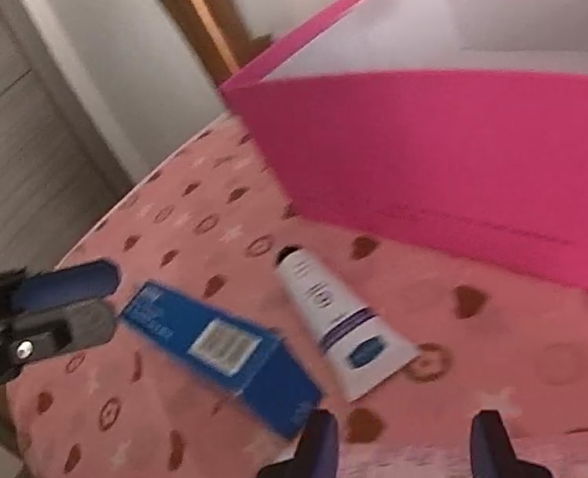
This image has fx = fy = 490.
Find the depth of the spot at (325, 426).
10.4 centimetres
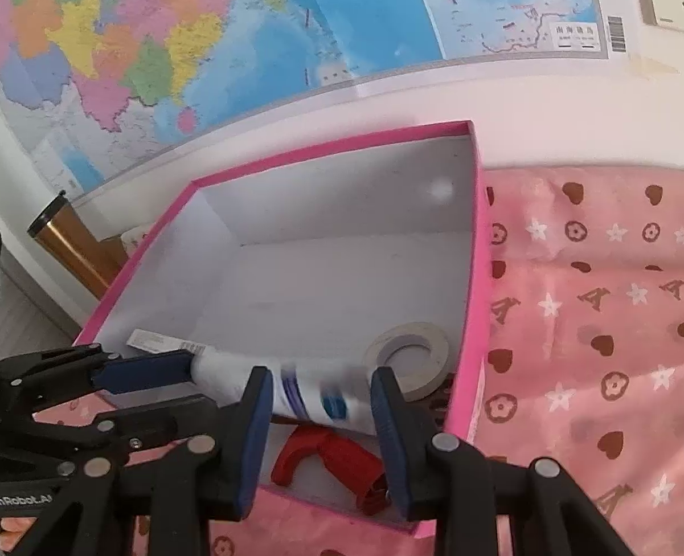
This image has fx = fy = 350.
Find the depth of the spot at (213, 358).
16.2 centimetres
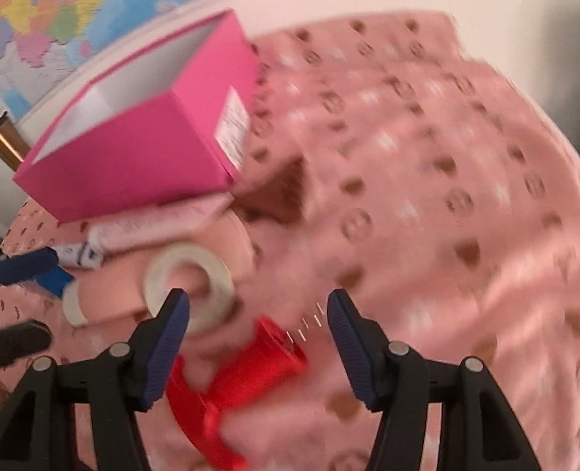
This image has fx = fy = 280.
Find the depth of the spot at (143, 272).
17.8 centimetres
